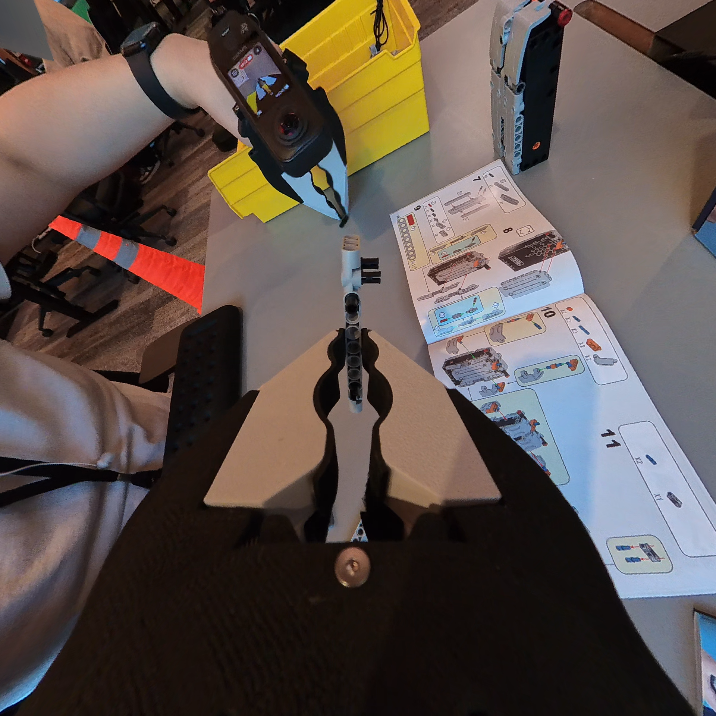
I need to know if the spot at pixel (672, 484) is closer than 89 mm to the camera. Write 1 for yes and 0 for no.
0
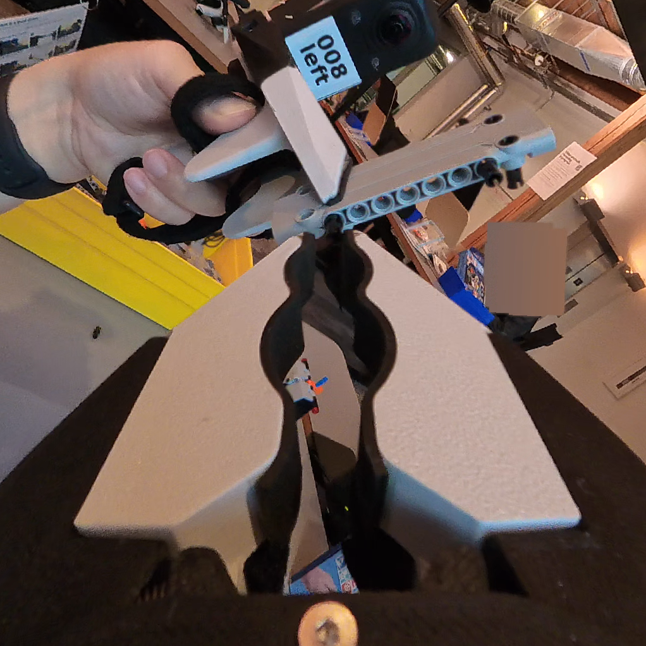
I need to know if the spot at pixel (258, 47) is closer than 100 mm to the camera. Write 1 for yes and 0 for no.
0
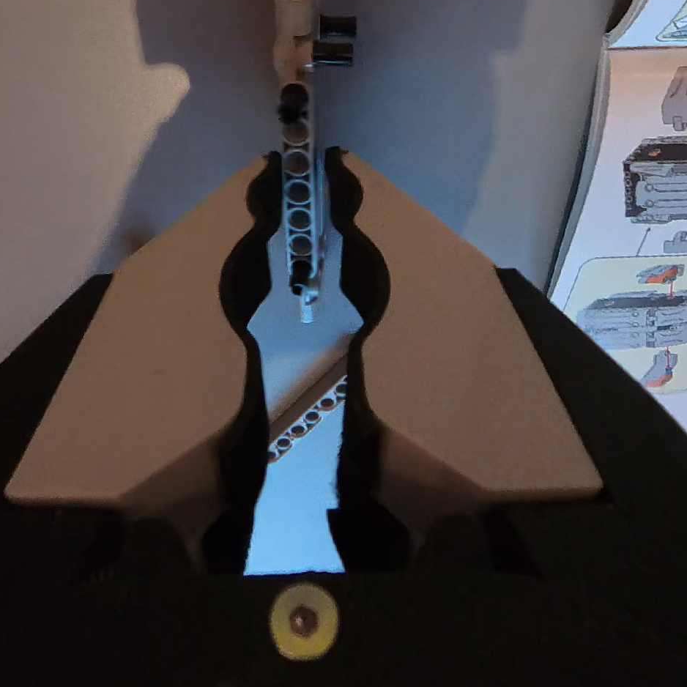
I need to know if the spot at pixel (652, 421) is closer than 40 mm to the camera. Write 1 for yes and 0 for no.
0
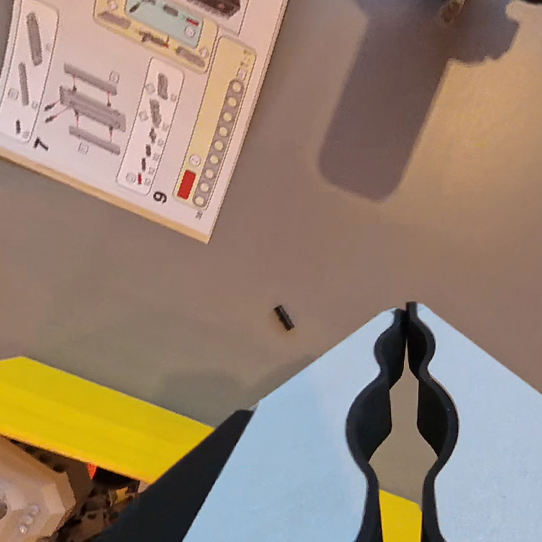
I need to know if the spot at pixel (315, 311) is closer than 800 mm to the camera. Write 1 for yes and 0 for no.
1
